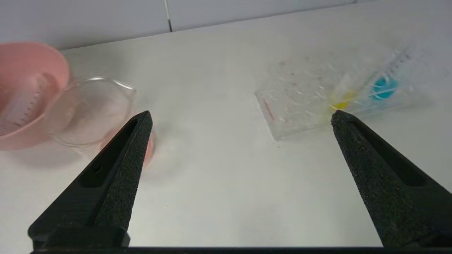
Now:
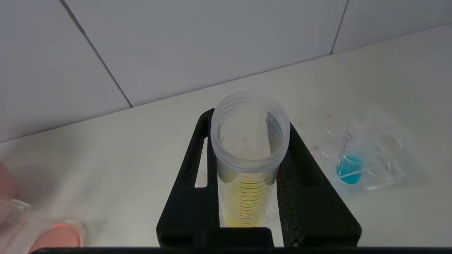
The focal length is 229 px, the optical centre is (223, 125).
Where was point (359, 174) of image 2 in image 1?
[392, 92]
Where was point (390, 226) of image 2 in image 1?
[406, 135]
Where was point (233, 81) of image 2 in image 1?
[269, 17]
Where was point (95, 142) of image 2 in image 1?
[140, 61]
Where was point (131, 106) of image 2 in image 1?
[171, 30]
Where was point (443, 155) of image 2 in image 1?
[444, 88]
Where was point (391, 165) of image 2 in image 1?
[406, 93]
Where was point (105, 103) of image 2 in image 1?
[148, 24]
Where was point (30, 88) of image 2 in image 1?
out of view
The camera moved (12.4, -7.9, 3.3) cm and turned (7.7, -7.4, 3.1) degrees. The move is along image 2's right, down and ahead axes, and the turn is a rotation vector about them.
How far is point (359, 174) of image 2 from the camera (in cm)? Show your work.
Same point in image 1: (392, 92)
Lens distortion: small
Without the rotation = (392, 92) rotated by (-7.7, 7.4, -3.1) degrees = (438, 110)
Parallax in x = 438 - 359 = 79 px
Pixels from centre = 438 - 223 = 215 px
Depth = (focal length · move right - pixels from centre · move ahead) / parallax = (229 · 12.4 - 215 · 3.3) / 79 = (2839.6 - 709.5) / 79 = 2130.1 / 79 = 27.0 cm
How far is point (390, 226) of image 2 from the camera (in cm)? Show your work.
Same point in image 1: (406, 135)
Lens distortion: small
Without the rotation = (406, 135) rotated by (-7.7, 7.4, -3.1) degrees = (465, 157)
Parallax in x = 465 - 390 = 75 px
Pixels from centre = 465 - 223 = 242 px
Depth = (focal length · move right - pixels from centre · move ahead) / parallax = (229 · 12.4 - 242 · 3.3) / 75 = (2839.6 - 798.6) / 75 = 2041 / 75 = 27.2 cm
